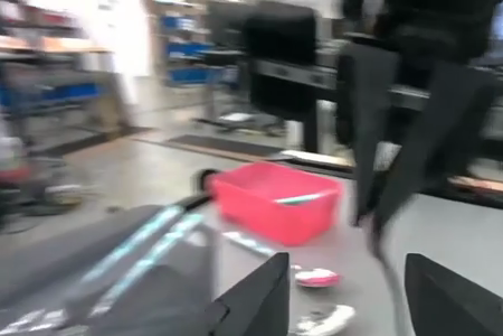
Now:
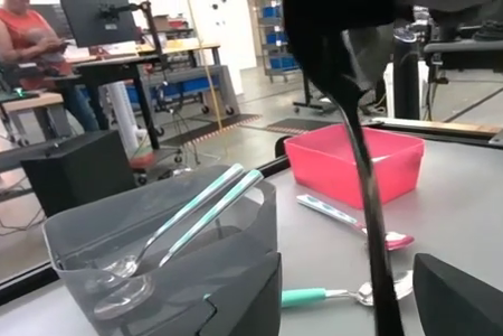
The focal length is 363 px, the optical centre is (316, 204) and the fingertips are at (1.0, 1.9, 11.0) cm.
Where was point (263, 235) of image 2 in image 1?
[197, 274]
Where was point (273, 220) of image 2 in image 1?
[209, 259]
